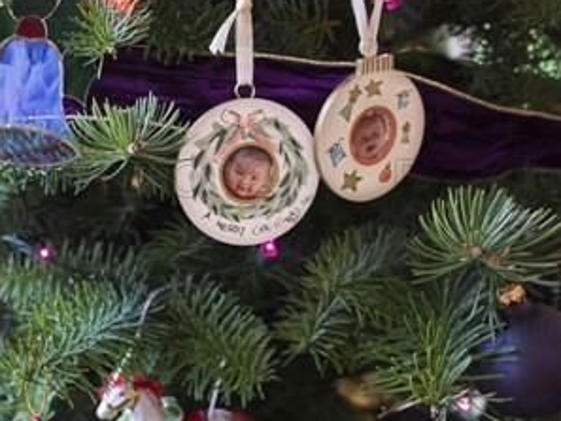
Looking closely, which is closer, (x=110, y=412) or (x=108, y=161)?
(x=108, y=161)

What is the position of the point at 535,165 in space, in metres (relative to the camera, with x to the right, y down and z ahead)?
(0.19, -0.03, 0.77)

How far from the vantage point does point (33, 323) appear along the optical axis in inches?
24.1

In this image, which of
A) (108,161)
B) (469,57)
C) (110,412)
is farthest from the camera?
(469,57)

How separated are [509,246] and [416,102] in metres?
0.14

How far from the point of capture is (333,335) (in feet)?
2.08

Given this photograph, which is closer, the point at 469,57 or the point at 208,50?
the point at 208,50

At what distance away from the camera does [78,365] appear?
61cm

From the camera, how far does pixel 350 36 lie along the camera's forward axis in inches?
28.9

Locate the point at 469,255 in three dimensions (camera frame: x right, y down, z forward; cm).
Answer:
(11, 3, 57)

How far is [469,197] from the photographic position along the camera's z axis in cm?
60

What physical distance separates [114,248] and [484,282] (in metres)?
0.27

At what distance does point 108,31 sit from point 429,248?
0.23 meters

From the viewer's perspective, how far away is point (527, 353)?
636mm

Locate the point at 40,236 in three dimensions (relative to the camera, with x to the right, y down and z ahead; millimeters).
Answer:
(-180, 20, 736)

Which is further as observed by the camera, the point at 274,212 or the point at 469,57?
the point at 469,57

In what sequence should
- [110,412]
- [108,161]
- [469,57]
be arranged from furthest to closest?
[469,57] > [110,412] > [108,161]

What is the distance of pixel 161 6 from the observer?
0.63 m

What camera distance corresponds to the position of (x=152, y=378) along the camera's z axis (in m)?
0.68

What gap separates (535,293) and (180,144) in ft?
0.95

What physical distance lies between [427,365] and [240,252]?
194mm

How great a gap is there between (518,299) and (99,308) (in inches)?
10.4

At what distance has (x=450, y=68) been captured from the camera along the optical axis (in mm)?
786
